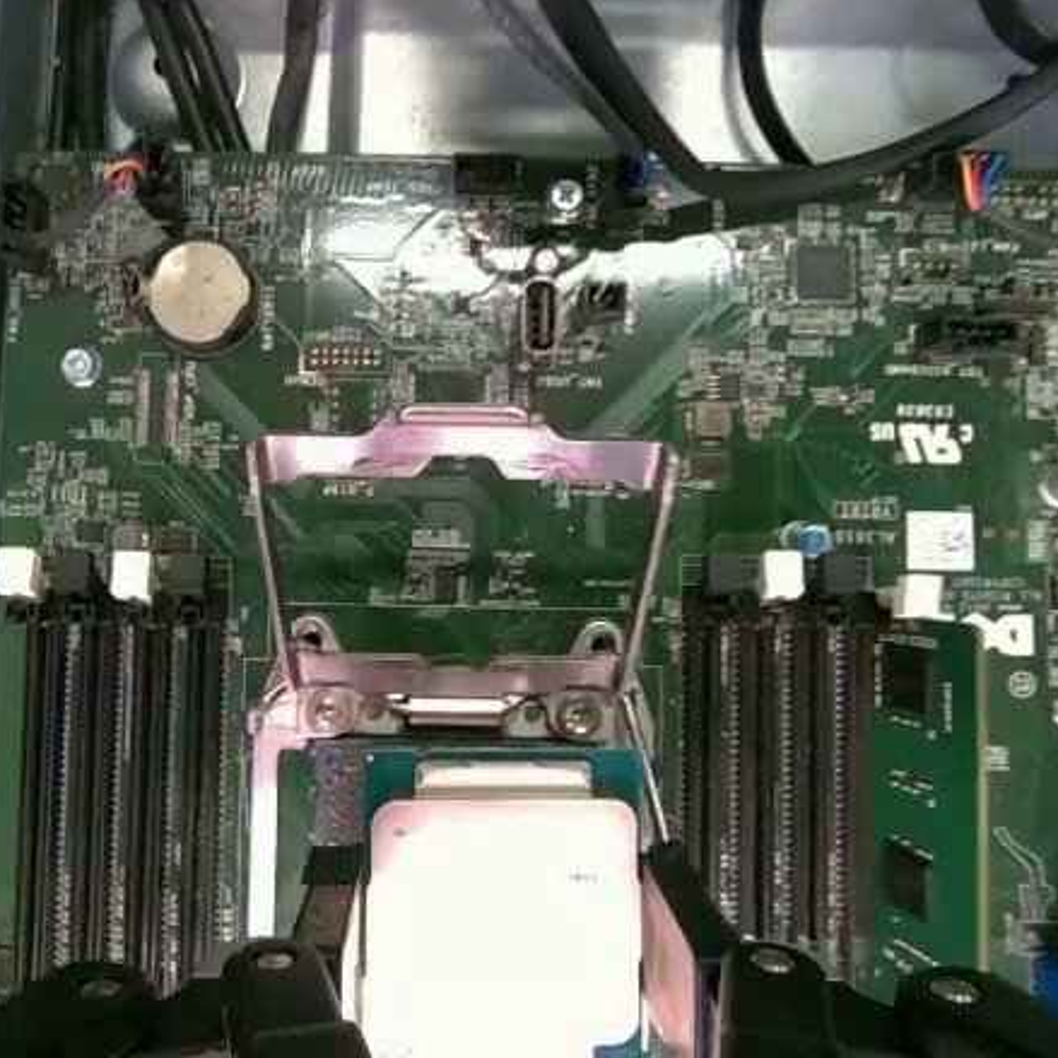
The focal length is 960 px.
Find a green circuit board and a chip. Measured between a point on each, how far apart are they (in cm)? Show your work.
Green circuit board: at (871, 372), depth ≈ 18.8 cm
Chip: at (823, 263), depth ≈ 19.0 cm
Difference in the image plane ≈ 2.4 cm
Depth difference = 19.0 - 18.8 = 0.2 cm
Distance = √(difference in the image plane² + depth difference²) = √(2.4² + 0.2²) = 2.4 cm
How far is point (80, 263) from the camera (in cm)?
18.9
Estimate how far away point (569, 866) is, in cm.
14.7
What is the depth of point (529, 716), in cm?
16.9
